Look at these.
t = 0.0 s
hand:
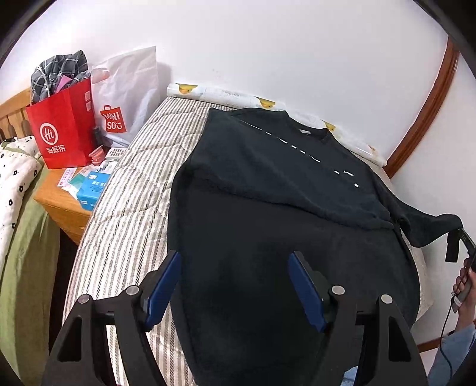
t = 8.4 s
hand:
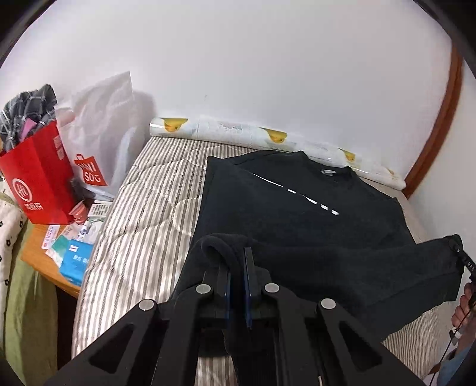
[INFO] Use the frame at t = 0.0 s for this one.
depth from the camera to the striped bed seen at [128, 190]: 23.4 cm
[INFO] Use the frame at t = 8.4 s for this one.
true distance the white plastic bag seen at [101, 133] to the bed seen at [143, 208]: 21.3 cm
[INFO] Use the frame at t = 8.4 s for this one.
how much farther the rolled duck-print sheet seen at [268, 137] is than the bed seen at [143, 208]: 15.1 cm
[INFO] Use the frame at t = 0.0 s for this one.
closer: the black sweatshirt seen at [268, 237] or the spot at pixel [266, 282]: the spot at pixel [266, 282]
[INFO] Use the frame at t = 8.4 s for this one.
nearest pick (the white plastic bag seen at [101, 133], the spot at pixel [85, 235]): the white plastic bag seen at [101, 133]
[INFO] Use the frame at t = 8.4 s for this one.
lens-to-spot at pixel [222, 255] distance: 10.5 cm
